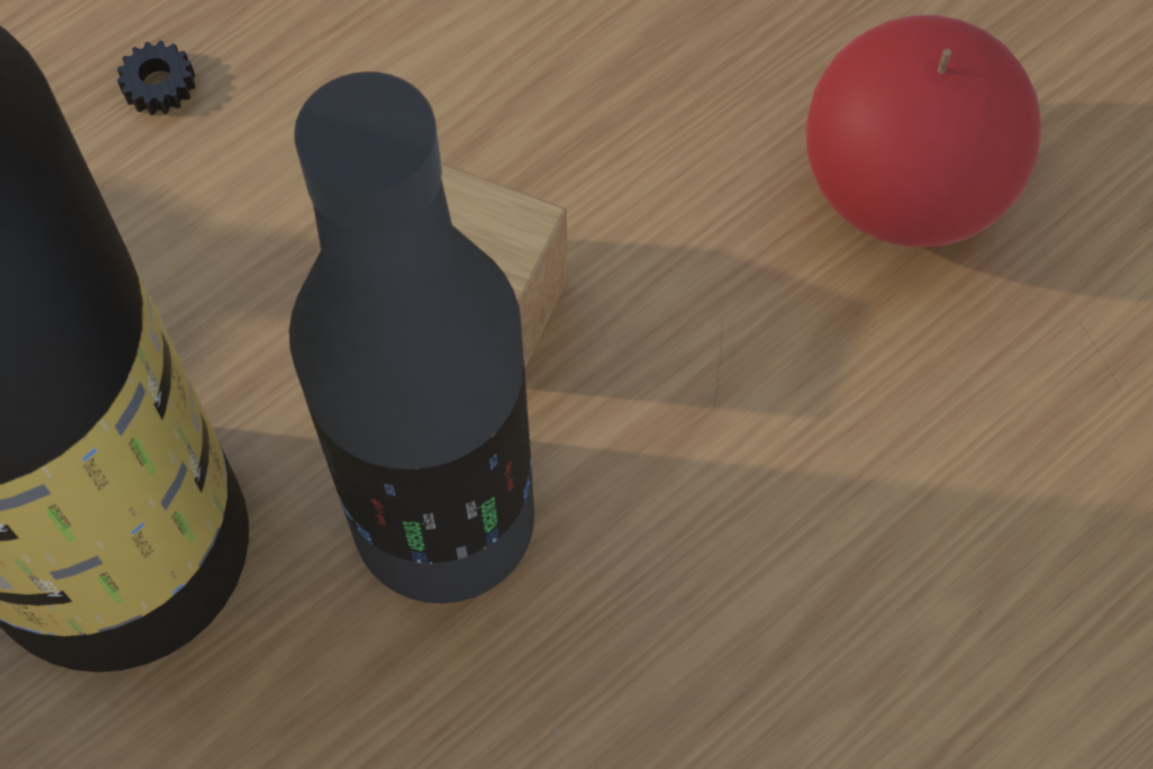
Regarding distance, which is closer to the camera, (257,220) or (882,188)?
(882,188)

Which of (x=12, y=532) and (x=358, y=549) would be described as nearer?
(x=12, y=532)

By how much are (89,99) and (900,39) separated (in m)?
0.29

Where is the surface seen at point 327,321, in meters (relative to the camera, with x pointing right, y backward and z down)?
(-0.060, -0.430, -0.015)

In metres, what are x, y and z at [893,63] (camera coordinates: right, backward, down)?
(0.102, -0.576, -0.104)

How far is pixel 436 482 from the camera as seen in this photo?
0.48m

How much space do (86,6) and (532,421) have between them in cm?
24.0

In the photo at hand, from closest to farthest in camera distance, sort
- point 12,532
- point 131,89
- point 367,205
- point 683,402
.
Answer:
point 367,205 < point 12,532 < point 683,402 < point 131,89

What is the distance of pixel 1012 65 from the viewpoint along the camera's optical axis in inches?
22.95

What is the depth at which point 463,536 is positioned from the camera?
52.2 centimetres

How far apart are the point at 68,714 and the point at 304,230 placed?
7.26 inches

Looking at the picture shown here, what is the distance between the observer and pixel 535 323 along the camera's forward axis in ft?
1.96

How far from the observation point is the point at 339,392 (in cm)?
44.4

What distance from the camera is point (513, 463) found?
0.51m

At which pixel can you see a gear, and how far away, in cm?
(149,65), 65.5 cm

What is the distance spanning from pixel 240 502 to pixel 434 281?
0.19 metres

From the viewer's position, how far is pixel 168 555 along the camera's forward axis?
51.2 cm

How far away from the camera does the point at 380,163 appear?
373mm
